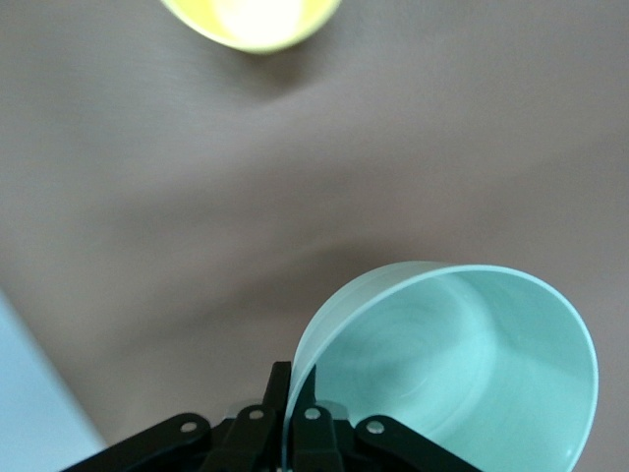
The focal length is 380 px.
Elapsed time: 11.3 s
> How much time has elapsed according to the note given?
The elapsed time is 11.3 s.
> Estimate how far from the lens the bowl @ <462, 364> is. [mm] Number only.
180
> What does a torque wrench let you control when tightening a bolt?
The amount of torque applied
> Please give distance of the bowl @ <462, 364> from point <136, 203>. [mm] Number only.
200
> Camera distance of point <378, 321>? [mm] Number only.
171
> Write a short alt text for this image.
Black gripper holding a pale turquoise cup
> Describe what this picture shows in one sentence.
A black gripper holds the rim of a pale turquoise cup over a plain grayish-brown surface, with part of a yellow container visible at the top.
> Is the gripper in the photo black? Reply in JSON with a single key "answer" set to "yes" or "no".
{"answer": "yes"}
